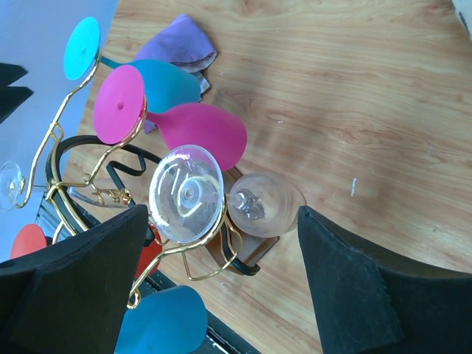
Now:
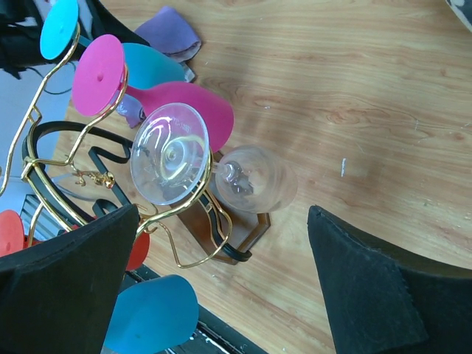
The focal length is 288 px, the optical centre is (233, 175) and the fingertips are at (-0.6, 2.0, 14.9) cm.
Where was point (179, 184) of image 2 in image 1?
[195, 222]
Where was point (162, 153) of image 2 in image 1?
[179, 192]
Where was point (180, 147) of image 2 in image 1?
[196, 187]
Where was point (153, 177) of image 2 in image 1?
[170, 212]
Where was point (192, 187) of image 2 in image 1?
[208, 229]
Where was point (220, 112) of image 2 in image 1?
[233, 133]
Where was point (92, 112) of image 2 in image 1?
[113, 140]
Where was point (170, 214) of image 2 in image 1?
[187, 249]
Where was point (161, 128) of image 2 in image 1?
[178, 167]
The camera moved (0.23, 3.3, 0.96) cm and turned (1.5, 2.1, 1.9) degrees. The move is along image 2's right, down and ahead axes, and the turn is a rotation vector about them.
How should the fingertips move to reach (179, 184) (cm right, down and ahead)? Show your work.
Match in image 1: (195, 222)
Lens distortion: small
Without the rotation = (195, 222) rotated by (-1.5, -2.1, -1.9) degrees = (186, 231)
Shift in y = 231 − 184 = 47 px
Pixels from centre = 231 − 175 = 56 px
Depth = (focal length × move down − pixels from centre × move ahead) ÷ shift = (288 × 3.3 − 56 × 0.96) ÷ 47 = (950.4 − 53.76) ÷ 47 = 896.64 ÷ 47 = 19.1 cm
Right of the camera = (x − centre x) × depth ÷ focal length = (179 − 233) × 19.1 ÷ 288 = -3.6 cm
Down from the camera = (y − centre y) × depth ÷ focal length = (184 − 175) × 19.1 ÷ 288 = 0.6 cm
Offset = (right, down, depth) − fingertips = (-3.6, 0.6, 19.1) − (-0.6, 2.0, 14.9) = (-3.0, -1.4, 4.2) cm
Between the fingers? no
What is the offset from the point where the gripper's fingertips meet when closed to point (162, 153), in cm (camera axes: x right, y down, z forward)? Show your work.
Match in image 1: (179, 192)
Lens distortion: small
Without the rotation = (179, 192) rotated by (-1.5, -2.1, -1.9) degrees = (169, 202)
Shift in y = 202 − 153 = 49 px
Pixels from centre = 202 − 175 = 27 px
Depth = (focal length × move down − pixels from centre × move ahead) ÷ shift = (288 × 3.3 − 27 × 0.96) ÷ 49 = (950.4 − 25.92) ÷ 49 = 924.48 ÷ 49 = 18.9 cm
Right of the camera = (x − centre x) × depth ÷ focal length = (162 − 233) × 18.9 ÷ 288 = -4.7 cm
Down from the camera = (y − centre y) × depth ÷ focal length = (153 − 175) × 18.9 ÷ 288 = -1.4 cm
Offset = (right, down, depth) − fingertips = (-4.7, -1.4, 18.9) − (-0.6, 2.0, 14.9) = (-4.1, -3.4, 4.0) cm
Between the fingers? no
